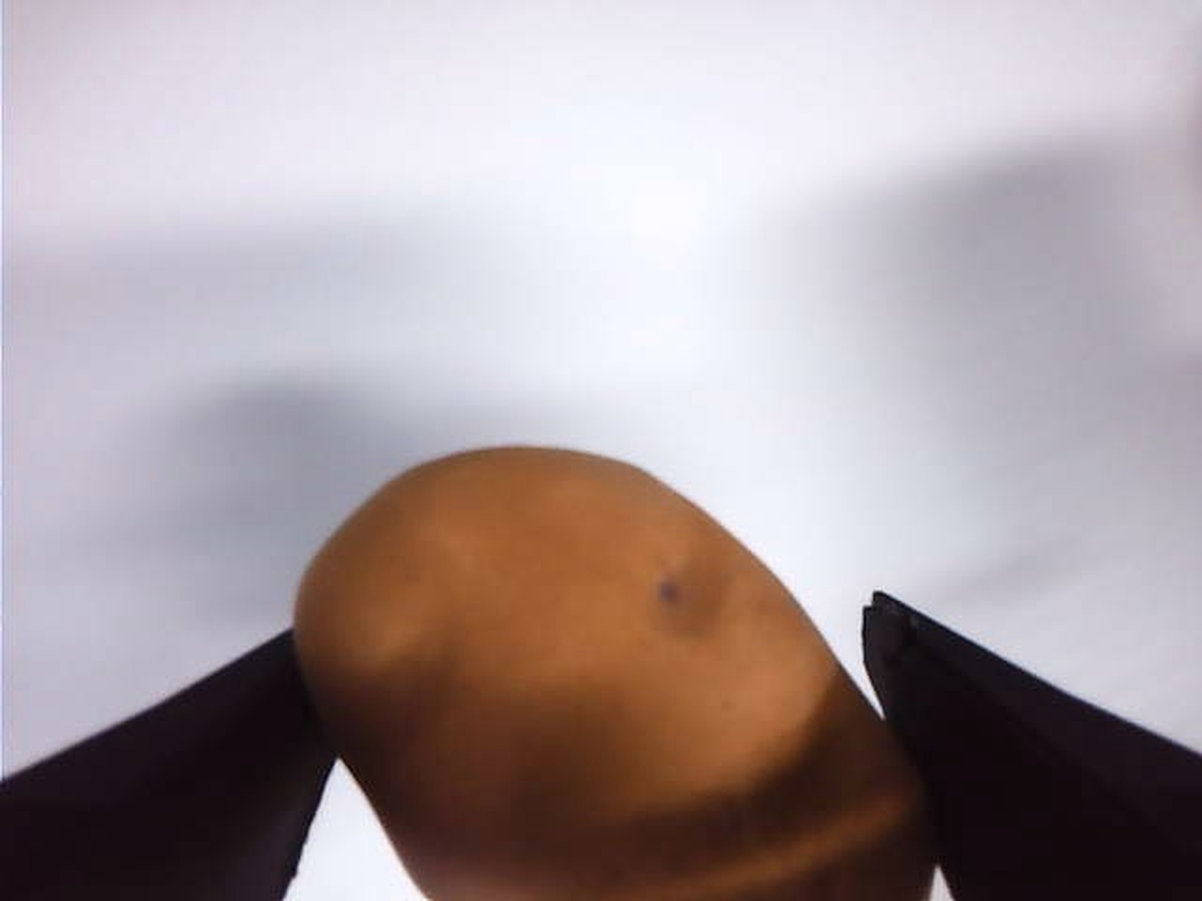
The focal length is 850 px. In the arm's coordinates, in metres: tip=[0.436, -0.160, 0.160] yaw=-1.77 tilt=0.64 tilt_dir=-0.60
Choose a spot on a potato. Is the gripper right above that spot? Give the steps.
Potato: pixel (601, 684)
Where the gripper would land: (614, 623)
Offset right in the picture: about -0.012 m
Offset up in the picture: about -0.007 m
Picture right, in the arm's axes = (cos(yaw), sin(yaw)) = (cos(-1.77), sin(-1.77)) = (-0.198, -0.980)
Picture up, in the arm's axes = (-sin(yaw), cos(yaw)) = (0.980, -0.198)
Move = offset right * picture right + offset up * picture up = -0.012 * (-0.198, -0.980) + (-0.007) * (0.980, -0.198) = (-0.004, 0.013) m
Target = tip + move = (0.436, -0.160) + (-0.004, 0.013) = (0.432, -0.147) m
Distance to move = sqrt((-0.004)^2 + 0.013^2) = 0.014 m
Lined up (within 0.02 m)? 0.014 < 0.02, so yes
